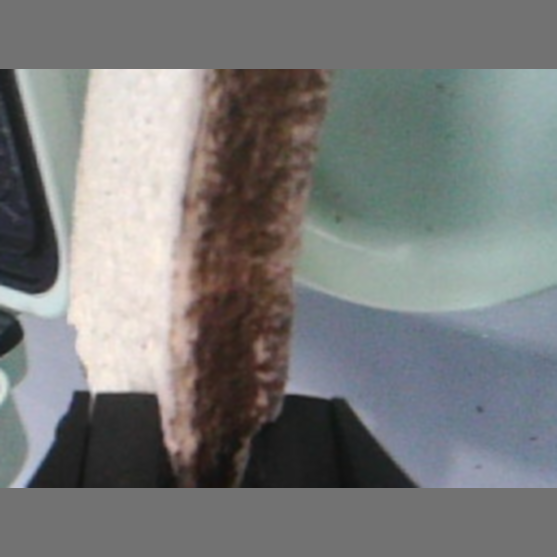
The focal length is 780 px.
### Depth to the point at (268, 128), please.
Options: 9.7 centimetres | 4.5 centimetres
9.7 centimetres

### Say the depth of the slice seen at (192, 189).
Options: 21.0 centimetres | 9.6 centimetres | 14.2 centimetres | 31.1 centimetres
9.6 centimetres

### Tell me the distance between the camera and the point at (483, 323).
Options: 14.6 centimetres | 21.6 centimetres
21.6 centimetres

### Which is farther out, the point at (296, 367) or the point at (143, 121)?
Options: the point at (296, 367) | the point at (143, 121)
the point at (296, 367)

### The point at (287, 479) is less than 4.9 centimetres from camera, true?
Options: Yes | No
No

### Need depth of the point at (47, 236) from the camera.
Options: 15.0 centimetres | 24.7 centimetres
24.7 centimetres

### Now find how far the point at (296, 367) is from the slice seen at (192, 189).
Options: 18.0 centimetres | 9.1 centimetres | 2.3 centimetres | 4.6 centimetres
18.0 centimetres

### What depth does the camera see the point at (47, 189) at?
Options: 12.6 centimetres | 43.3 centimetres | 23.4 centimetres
23.4 centimetres

